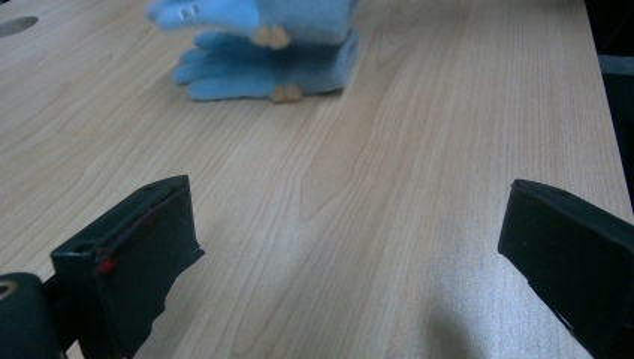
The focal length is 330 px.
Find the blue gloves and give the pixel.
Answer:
[262,51]

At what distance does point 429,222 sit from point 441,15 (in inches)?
7.84

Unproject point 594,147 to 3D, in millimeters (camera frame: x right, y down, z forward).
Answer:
(134, -16, 155)

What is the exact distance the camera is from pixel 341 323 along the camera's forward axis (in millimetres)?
115

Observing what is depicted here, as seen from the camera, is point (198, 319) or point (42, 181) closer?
point (198, 319)

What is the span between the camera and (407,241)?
133mm

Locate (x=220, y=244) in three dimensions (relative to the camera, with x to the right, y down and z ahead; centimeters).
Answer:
(-4.2, 2.8, 14.0)

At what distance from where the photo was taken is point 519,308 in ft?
0.367

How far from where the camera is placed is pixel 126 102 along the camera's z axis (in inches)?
8.70

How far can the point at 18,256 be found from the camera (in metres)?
0.147

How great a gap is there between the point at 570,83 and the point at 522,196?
0.154 metres

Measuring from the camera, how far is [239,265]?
0.436 ft

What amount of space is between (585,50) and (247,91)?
0.721ft

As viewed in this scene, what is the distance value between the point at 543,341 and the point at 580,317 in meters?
0.045

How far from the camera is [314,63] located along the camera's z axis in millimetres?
200

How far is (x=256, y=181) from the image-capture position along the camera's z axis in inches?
6.38

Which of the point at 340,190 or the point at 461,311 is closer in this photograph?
the point at 461,311

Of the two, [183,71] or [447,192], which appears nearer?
[447,192]
